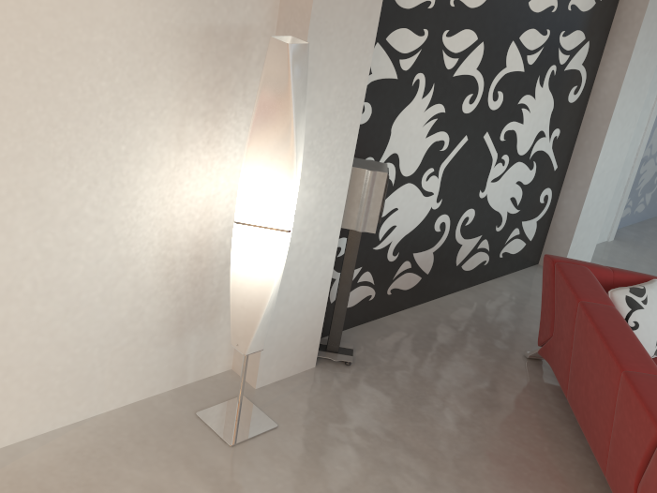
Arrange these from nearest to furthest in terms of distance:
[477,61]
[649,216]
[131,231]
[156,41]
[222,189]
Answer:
1. [156,41]
2. [131,231]
3. [222,189]
4. [477,61]
5. [649,216]

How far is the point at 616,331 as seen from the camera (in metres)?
3.71

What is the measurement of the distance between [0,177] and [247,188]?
2.93ft

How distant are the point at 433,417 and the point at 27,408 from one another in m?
1.91

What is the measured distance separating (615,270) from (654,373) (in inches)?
41.9

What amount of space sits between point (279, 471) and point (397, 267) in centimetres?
166

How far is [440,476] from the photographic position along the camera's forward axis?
3.75 meters

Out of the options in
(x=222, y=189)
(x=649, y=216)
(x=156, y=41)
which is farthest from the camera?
(x=649, y=216)

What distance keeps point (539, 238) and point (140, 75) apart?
359 cm

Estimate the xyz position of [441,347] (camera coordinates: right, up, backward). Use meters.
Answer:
(0.66, -0.59, -4.79)

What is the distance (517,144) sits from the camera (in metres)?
5.21

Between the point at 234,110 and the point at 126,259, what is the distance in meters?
0.78

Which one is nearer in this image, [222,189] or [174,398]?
[222,189]

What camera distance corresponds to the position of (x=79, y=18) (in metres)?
2.94

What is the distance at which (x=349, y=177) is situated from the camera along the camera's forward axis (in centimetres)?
394

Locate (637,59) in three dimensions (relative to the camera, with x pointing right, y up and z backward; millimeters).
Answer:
(2012, 1216, -5375)

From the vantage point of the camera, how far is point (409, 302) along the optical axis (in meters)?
5.13

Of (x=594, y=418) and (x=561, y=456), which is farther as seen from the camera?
(x=561, y=456)

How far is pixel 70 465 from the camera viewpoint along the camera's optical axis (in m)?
3.45

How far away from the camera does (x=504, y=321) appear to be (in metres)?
5.20

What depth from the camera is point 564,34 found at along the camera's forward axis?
16.5ft

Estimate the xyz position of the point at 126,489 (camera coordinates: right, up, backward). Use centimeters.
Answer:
(-82, -99, -338)

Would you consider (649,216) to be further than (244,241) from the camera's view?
Yes
